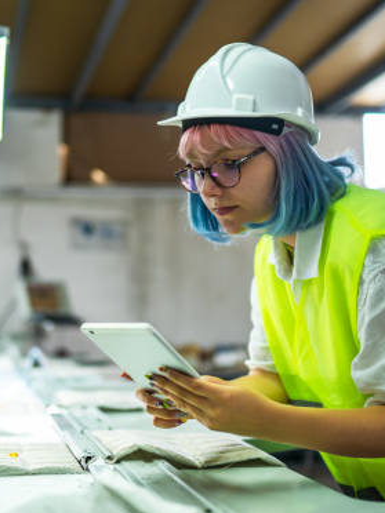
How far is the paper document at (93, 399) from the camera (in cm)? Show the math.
Edge pixels: (55, 399), (139, 400)
Actual span ≈ 29.9 cm
Span in pixels = sqrt((139 - 55)^2 + (400 - 399)^2) = 84 px
Focal length ≈ 630 px
Depth = focal length * actual span / span in pixels = 630 * 29.9 / 84 = 224.2 cm
